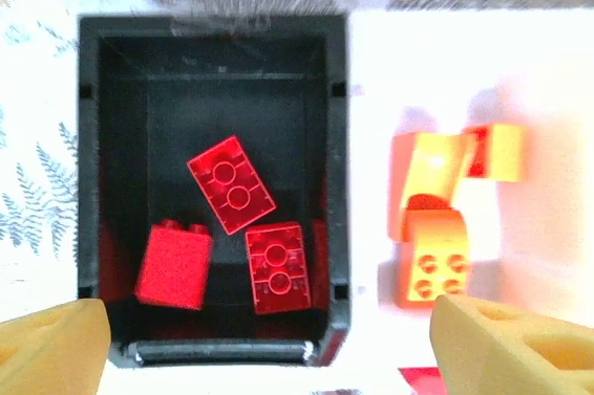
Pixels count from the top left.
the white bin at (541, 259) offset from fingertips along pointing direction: 104mm
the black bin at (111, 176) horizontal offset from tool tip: 75mm left
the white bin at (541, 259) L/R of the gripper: right
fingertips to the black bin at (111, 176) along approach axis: 105mm
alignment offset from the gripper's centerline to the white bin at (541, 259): 147mm right and 67mm down
